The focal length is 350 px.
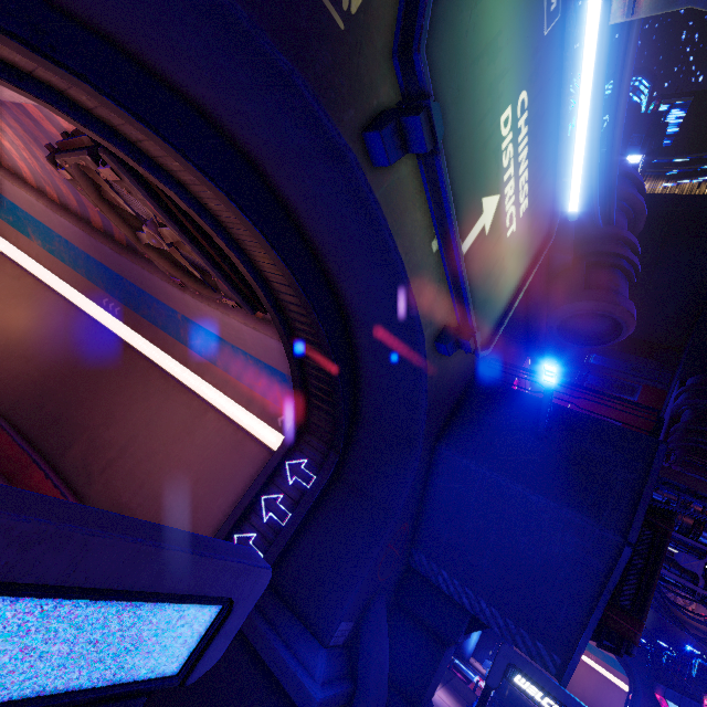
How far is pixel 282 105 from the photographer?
15.2 ft

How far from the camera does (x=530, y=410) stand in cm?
1045

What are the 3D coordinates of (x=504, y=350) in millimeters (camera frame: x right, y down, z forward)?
(5759, -105, 13500)

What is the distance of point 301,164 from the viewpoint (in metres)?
5.78

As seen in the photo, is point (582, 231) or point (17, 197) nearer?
point (582, 231)

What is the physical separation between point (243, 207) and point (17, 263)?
77.0 ft

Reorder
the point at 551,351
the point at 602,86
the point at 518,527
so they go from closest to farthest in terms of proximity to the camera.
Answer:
the point at 602,86 → the point at 518,527 → the point at 551,351

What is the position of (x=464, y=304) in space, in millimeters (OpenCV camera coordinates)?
(2439, -1080, 7766)

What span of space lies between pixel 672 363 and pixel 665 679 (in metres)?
49.0

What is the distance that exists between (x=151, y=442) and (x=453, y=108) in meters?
17.0

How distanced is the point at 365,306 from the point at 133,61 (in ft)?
19.3

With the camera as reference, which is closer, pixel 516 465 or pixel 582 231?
pixel 516 465

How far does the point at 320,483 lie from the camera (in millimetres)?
11672

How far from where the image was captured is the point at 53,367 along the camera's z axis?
18.9 m

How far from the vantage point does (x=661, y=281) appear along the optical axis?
63.2 metres

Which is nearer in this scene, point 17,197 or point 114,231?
point 114,231

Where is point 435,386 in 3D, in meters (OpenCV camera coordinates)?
(2.23, 0.88, 9.59)

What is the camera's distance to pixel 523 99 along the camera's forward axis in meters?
6.96

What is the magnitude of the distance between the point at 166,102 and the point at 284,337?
22.7ft

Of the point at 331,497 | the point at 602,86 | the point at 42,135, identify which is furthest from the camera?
the point at 42,135

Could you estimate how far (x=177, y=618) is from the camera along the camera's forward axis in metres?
2.31

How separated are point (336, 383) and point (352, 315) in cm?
238

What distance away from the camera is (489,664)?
44.4 m
